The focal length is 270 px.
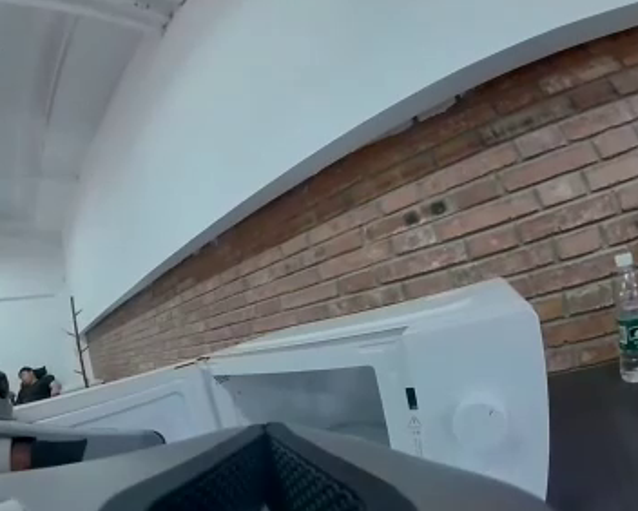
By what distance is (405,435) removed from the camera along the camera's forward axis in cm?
22.5

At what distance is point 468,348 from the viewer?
174 mm

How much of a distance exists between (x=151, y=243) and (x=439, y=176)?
4.290ft

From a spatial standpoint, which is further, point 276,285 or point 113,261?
point 113,261

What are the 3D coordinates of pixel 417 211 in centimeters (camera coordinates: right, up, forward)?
(25.3, 11.6, 70.3)

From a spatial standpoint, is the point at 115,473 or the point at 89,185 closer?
the point at 115,473

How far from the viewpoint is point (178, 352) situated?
1369 mm

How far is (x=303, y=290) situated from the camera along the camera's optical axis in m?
0.89

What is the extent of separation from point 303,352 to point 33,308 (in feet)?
15.13

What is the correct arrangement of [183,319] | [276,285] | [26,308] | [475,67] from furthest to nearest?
[26,308], [183,319], [276,285], [475,67]

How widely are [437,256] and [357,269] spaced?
220 mm

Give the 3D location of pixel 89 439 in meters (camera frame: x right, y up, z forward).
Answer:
(-0.112, -0.089, 0.088)

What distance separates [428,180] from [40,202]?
4.22m

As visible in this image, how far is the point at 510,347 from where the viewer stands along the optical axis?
0.16 meters

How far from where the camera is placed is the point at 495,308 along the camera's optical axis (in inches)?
7.21

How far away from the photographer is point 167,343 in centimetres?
144.3

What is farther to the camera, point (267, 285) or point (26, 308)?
point (26, 308)

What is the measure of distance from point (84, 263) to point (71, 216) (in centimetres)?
96.6

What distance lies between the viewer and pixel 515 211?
57.9 centimetres

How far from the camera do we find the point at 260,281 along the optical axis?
1.01m

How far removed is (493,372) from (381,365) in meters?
0.10

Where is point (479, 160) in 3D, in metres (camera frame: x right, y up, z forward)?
(0.386, 0.232, 0.623)

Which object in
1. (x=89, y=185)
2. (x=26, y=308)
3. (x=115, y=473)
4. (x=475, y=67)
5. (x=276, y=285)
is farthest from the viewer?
(x=26, y=308)
